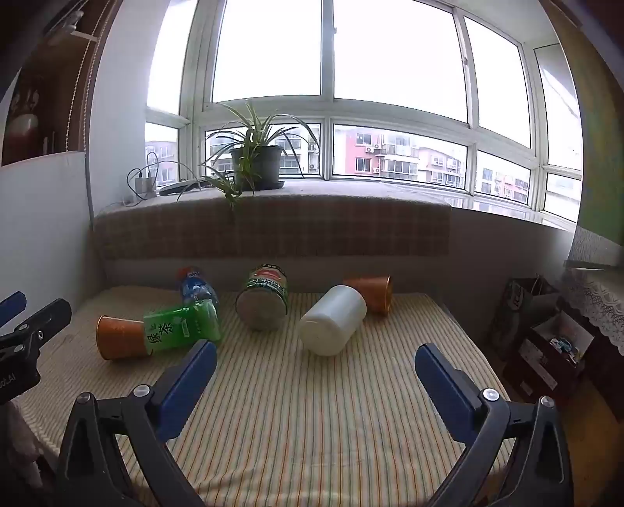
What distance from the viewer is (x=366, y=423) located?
0.757 ft

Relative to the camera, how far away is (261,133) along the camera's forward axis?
540 mm

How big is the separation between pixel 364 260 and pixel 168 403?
0.51 m

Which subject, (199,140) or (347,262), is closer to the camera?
(347,262)

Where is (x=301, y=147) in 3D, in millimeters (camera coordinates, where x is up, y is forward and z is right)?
(639, 1149, -65)

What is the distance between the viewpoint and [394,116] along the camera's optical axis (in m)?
1.05

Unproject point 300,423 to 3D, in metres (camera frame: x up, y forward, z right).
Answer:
(-0.175, 0.232, -0.014)

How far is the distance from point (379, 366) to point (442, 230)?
36.6 centimetres

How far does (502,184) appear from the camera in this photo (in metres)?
1.23

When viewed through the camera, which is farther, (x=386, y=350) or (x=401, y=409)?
(x=386, y=350)

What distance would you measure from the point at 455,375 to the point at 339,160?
127.6 cm

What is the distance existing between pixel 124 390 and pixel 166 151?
43.12 inches

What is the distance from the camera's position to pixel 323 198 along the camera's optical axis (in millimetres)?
480

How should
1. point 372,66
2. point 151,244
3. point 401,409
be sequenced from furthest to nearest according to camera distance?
point 372,66 > point 151,244 > point 401,409

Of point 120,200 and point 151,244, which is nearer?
point 151,244

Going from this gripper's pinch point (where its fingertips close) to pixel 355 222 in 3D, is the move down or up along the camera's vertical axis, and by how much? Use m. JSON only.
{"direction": "up", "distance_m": 0.136}

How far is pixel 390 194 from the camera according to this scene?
0.52 m

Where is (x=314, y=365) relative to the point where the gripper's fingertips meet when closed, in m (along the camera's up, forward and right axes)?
(-0.100, 0.192, 0.000)

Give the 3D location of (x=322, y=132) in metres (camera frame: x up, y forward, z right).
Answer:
(0.705, 1.093, 0.047)

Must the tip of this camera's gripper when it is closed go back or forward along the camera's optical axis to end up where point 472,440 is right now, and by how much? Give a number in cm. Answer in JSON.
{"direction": "back", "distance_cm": 8.0}

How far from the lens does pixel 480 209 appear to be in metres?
0.52

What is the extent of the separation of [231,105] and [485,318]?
1.46m

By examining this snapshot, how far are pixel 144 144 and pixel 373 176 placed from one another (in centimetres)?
113.0

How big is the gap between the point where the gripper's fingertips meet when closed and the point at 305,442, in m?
0.17

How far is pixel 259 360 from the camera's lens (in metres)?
0.33

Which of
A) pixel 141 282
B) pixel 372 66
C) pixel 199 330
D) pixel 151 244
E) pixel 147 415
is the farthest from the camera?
pixel 372 66

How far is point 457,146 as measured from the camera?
1.15 meters
